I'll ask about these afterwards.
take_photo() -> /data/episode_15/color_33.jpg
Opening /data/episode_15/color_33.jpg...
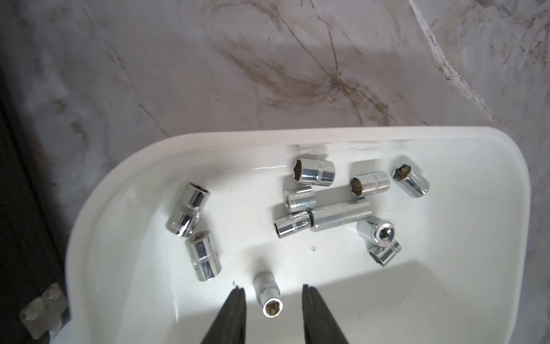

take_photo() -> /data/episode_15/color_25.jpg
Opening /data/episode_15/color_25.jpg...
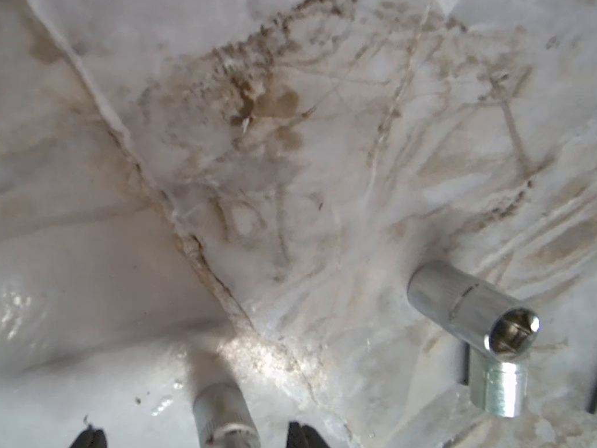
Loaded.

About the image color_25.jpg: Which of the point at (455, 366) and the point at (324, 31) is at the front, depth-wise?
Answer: point at (324, 31)
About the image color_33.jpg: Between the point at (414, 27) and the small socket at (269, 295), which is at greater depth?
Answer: point at (414, 27)
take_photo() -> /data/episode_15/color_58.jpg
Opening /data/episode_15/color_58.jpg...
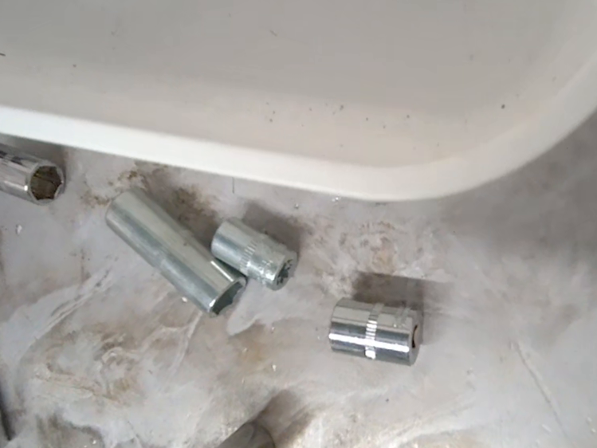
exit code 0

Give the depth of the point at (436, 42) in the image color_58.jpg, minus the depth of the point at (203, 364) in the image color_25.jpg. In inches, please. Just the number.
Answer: 1.5
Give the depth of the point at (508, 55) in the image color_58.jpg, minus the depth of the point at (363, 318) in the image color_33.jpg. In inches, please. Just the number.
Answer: -1.3
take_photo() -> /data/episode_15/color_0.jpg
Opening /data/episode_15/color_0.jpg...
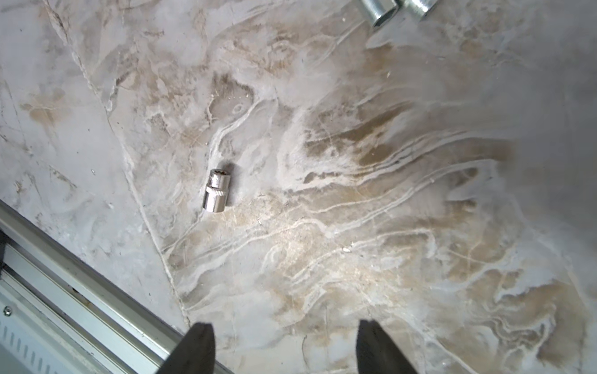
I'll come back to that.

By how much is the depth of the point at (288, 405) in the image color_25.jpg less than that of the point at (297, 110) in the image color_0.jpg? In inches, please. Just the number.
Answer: 2.4
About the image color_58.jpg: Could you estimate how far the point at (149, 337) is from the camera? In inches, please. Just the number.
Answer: 8.4
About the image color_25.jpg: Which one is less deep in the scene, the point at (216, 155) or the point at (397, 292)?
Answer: point at (216, 155)
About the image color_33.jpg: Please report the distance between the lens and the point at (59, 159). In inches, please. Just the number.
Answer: 4.6
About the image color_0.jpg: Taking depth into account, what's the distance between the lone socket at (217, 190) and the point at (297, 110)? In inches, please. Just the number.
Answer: 2.9
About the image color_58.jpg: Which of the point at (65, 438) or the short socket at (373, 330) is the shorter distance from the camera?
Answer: short socket at (373, 330)
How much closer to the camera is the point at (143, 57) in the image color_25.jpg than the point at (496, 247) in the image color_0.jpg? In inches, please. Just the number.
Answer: 3.4
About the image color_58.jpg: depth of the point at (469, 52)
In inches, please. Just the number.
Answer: 5.8
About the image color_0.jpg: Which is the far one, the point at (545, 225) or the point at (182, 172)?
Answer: point at (182, 172)
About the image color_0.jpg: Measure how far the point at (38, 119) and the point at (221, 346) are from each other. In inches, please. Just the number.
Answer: 9.7
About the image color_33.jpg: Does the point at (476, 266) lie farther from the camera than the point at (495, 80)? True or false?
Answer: false
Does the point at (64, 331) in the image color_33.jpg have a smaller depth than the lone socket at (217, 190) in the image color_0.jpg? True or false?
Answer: true
